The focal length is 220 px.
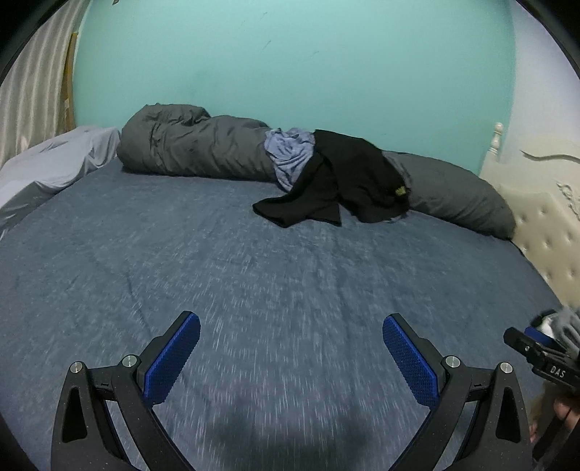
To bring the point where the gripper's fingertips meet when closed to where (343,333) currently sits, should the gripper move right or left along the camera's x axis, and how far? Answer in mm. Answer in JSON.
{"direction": "right", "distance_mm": 80}

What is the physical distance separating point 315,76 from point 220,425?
116.0cm

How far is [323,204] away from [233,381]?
528 millimetres

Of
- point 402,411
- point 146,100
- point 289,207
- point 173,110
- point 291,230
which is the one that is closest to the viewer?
point 402,411

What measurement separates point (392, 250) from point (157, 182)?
741 mm

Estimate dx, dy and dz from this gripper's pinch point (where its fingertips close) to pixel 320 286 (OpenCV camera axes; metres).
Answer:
(0.053, 0.037, 0.256)

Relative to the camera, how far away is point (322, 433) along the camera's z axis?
187 millimetres

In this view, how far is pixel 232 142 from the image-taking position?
2.101 ft

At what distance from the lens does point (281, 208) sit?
57.0 cm

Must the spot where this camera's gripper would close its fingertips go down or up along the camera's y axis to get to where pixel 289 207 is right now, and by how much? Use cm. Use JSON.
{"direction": "up", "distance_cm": 13.7}

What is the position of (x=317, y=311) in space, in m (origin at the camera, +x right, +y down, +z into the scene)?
(0.042, 0.104, 0.340)

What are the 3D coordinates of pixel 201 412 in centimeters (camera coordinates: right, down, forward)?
(-10.1, 18.9, 18.4)

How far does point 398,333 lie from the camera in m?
0.089

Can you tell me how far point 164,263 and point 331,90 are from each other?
3.178 ft

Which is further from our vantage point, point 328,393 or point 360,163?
point 360,163

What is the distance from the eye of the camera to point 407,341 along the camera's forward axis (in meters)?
0.081

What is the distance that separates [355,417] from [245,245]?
14.14 inches

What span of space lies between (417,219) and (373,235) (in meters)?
0.262

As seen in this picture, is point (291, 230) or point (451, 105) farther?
point (451, 105)

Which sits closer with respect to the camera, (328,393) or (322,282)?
(328,393)

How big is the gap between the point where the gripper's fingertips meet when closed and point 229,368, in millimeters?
177

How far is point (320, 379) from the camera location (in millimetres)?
246

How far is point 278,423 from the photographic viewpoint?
0.631ft

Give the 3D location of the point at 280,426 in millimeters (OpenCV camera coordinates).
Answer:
(-11, 205, 189)

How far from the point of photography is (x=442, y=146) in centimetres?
88.8

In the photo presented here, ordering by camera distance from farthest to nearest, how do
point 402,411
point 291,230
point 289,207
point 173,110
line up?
point 173,110
point 289,207
point 291,230
point 402,411

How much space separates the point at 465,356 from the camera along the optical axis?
0.276 m
